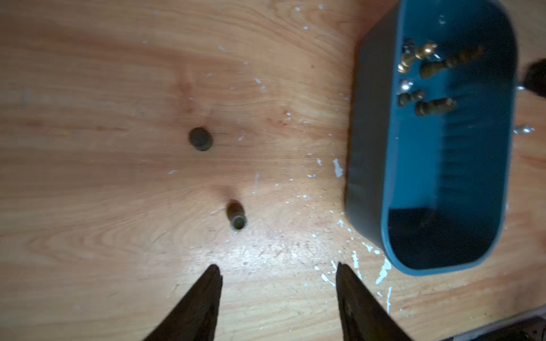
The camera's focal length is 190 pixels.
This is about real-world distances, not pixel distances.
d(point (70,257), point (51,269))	0.013m.
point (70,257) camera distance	0.150m.
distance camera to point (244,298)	0.192m.
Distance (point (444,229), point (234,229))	0.254m.
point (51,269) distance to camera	0.147m.
